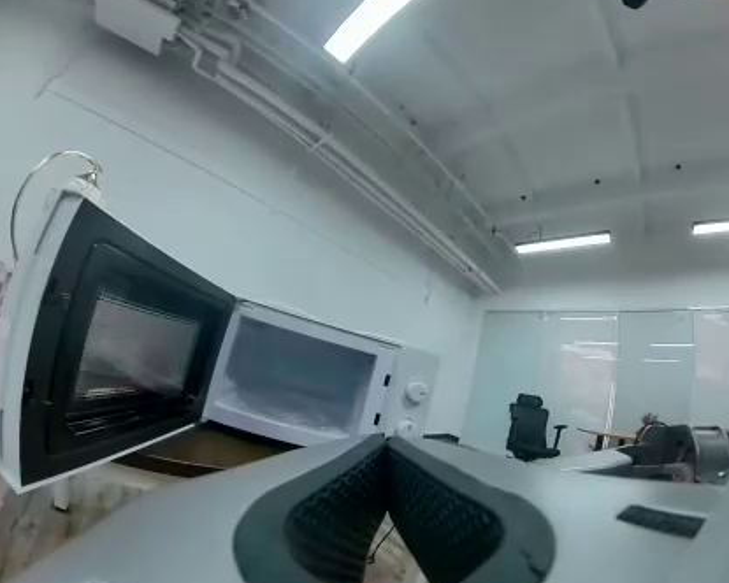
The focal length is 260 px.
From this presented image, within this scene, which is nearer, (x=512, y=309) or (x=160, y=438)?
(x=160, y=438)

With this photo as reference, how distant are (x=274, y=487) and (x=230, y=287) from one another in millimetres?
2501

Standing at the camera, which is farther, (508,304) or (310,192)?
(508,304)

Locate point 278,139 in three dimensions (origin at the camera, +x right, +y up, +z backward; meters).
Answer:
(-0.921, 1.586, -2.540)

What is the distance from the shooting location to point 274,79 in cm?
213.9

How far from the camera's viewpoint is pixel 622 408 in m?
2.312

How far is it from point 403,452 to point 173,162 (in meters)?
2.794

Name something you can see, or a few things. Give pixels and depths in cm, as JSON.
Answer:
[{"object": "open microwave", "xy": [304, 378], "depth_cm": 73.4}]

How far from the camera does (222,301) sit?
0.424 meters

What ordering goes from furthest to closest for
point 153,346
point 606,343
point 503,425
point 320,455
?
1. point 503,425
2. point 606,343
3. point 153,346
4. point 320,455

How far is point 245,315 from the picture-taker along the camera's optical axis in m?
0.486

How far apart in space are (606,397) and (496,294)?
2.427 meters

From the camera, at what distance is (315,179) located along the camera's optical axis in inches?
110.08

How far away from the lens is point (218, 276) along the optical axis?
2.217 m

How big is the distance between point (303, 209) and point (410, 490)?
2872 mm

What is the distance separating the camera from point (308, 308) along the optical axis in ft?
8.909

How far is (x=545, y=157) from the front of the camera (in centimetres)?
261.4

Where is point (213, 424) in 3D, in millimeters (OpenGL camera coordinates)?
(-294, -251, -447)
